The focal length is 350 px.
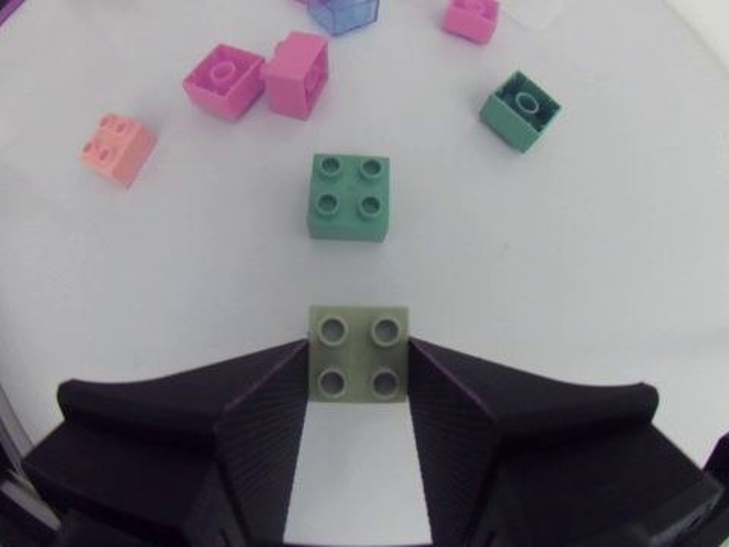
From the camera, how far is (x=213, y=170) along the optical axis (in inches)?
5.91

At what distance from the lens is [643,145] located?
17.3 cm

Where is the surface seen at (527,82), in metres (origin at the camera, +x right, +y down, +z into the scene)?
(0.087, -0.099, 0.147)

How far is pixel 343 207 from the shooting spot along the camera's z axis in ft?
0.427

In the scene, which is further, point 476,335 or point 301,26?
point 301,26

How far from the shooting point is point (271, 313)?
140 millimetres

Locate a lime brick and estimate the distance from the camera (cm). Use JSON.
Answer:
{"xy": [359, 348], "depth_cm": 10.1}

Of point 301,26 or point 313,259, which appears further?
point 301,26

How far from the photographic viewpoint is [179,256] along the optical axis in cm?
14.2

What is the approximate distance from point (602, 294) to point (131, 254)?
0.239m

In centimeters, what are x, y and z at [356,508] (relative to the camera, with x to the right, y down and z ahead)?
(-0.4, 10.3, 12.7)

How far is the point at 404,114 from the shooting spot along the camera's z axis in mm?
161

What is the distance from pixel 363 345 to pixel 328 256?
55 millimetres

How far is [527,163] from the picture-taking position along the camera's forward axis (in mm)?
161

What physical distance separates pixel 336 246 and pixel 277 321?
0.132ft

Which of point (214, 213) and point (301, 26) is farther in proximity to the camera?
point (301, 26)

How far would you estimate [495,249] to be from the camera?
151mm

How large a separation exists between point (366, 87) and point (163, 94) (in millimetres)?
120
